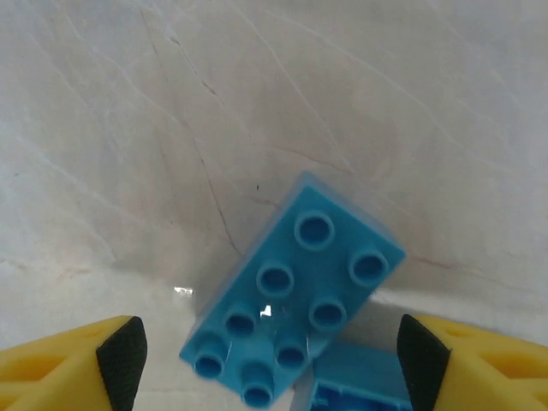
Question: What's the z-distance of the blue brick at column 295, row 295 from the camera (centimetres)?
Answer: About 8.8 cm

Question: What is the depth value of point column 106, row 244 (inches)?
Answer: About 4.3 in

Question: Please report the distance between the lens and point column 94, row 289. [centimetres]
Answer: About 11.5 cm

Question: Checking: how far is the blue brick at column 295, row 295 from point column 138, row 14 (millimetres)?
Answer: About 87 mm

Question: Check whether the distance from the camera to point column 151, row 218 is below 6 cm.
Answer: No

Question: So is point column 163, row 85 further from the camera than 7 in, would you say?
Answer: No

